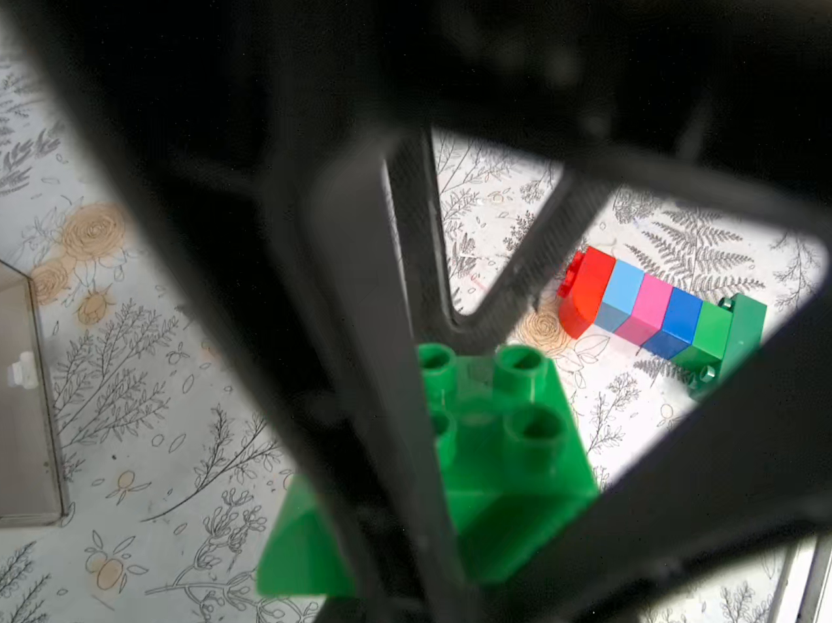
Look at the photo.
Question: How far ahead of the fingertips is the green brick at pixel (702, 354), measured along the gripper's pointing direction? Answer in a sentence.
Answer: The forward distance from the fingertips along the approach axis to the green brick at pixel (702, 354) is 15.8 cm.

Question: Does the green brick at pixel (702, 354) lie left or right of the jaws? Answer in a sentence.
Answer: From the hand's current position, the green brick at pixel (702, 354) is to the right.

